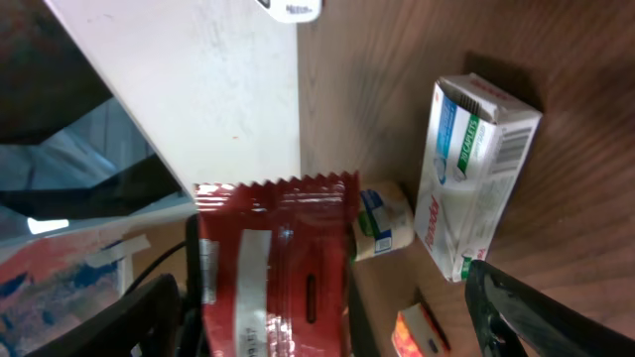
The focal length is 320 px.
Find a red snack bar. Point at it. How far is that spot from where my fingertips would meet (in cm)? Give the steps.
Where the fingertips would meet: at (314, 295), depth: about 9.5 cm
Red snack bar: at (274, 224), depth: about 10.2 cm
Forward = object depth - fingertip depth = 10.2 - 9.5 = 0.7 cm
Right of the fingertips: about -1.3 cm
Down from the fingertips: about -2.0 cm
Distance = sqrt(forward^2 + right^2 + down^2) = sqrt(0.7^2 + (-1.3)^2 + (-2.0)^2) = 2.5 cm
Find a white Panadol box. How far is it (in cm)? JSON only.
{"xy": [483, 123], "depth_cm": 14.2}
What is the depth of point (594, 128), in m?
0.122
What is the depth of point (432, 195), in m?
0.203
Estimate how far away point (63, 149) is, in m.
0.729
